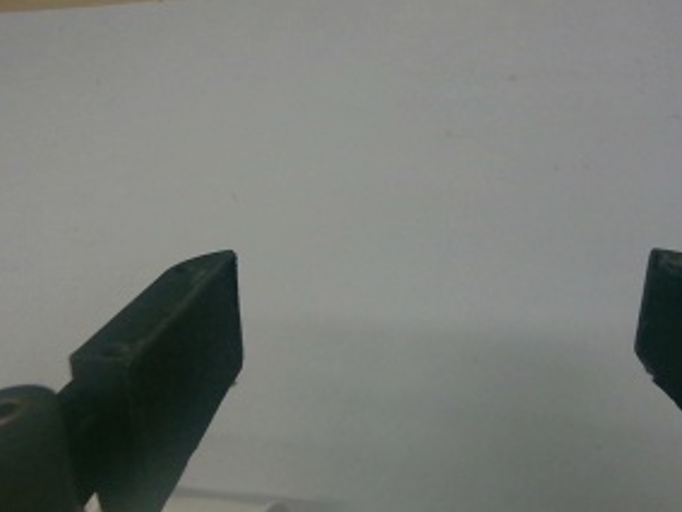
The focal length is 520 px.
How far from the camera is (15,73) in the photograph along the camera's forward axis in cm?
37.3

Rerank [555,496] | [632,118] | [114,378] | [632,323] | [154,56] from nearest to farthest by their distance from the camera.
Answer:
[114,378], [555,496], [632,323], [632,118], [154,56]

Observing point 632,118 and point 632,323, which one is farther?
point 632,118

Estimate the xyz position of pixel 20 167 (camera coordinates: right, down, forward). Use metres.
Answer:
(-0.171, -0.048, 0.294)

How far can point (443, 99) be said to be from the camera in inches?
9.90

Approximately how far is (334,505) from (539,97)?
195 millimetres

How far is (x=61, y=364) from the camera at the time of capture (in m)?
0.203

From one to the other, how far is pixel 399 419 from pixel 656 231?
11.4 cm

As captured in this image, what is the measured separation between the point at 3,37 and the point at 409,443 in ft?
1.465

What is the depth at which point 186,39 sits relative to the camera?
34.9 cm

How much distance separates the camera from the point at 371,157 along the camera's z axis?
0.775ft

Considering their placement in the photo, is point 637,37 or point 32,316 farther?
point 637,37

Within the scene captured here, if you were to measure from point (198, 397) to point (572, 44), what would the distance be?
0.259 m

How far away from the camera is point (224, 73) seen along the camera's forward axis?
0.311 meters

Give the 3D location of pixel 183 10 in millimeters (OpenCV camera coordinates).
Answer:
(-111, -175, 380)

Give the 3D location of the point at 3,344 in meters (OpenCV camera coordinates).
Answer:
(-0.131, 0.035, 0.216)

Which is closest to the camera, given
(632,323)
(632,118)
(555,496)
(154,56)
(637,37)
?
(555,496)

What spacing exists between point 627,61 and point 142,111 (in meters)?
0.259

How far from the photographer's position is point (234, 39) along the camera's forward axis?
0.335 metres

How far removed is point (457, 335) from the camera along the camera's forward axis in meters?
0.172

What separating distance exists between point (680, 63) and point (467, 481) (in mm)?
217

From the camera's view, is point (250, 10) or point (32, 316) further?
point (250, 10)

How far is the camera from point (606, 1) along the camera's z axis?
0.897 ft
